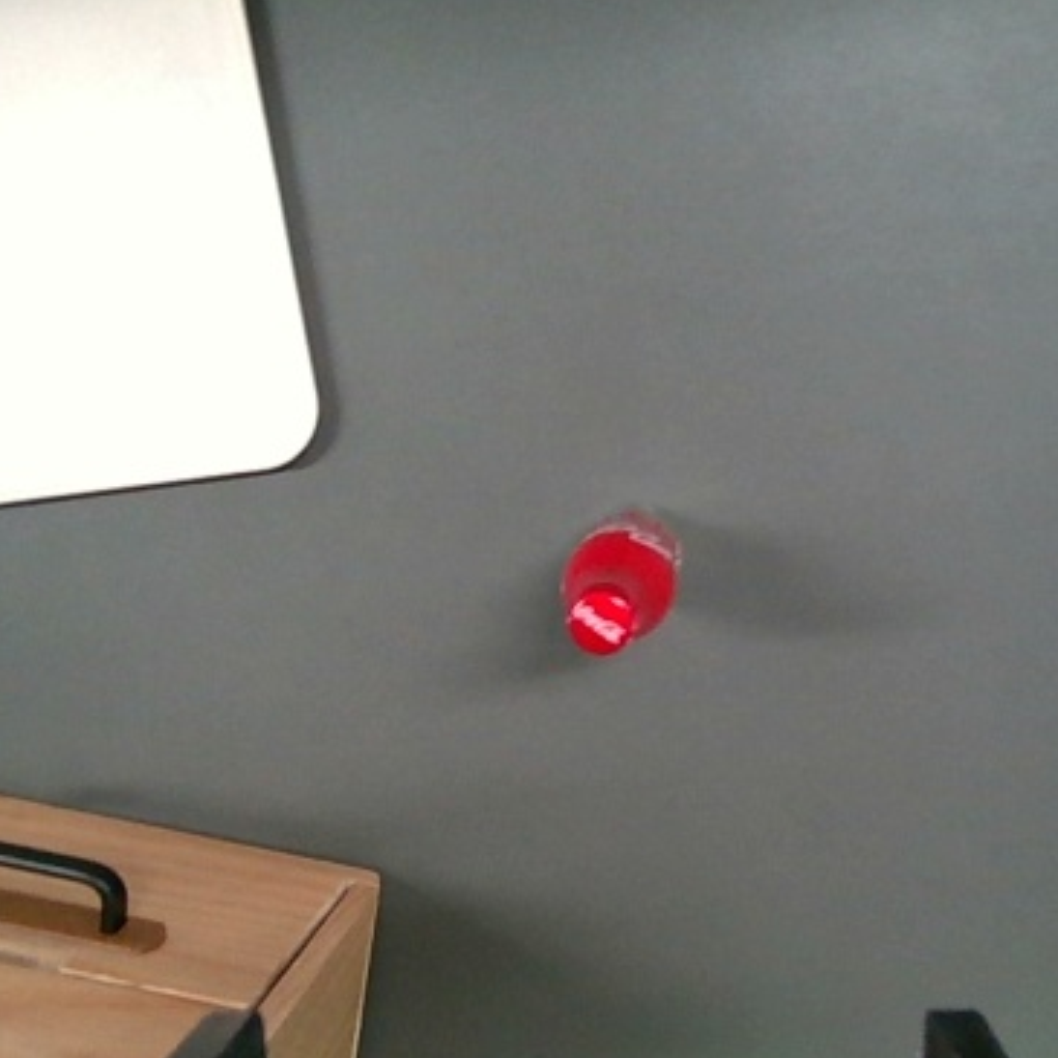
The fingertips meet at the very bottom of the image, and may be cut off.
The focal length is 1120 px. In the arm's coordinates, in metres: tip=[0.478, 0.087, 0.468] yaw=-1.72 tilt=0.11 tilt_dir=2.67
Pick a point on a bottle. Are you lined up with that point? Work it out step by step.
Bottle: at (624, 566)
Where the gripper would land: (661, 588)
Gap right in the picture: about -0.015 m
Gap up in the picture: about 0.012 m
Picture right, in the arm's axes = (cos(yaw), sin(yaw)) = (cos(-1.72), sin(-1.72)) = (-0.149, -0.989)
Picture up, in the arm's axes = (-sin(yaw), cos(yaw)) = (0.989, -0.149)
Move = gap right * picture right + gap up * picture up = -0.015 * (-0.149, -0.989) + 0.012 * (0.989, -0.149) = (0.014, 0.013) m
New position = tip + move = (0.478, 0.087) + (0.014, 0.013) = (0.492, 0.100) m
Distance to move = sqrt(0.014^2 + 0.013^2) = 0.019 m
Lined up (within 0.02 m)? 0.019 < 0.02, so yes
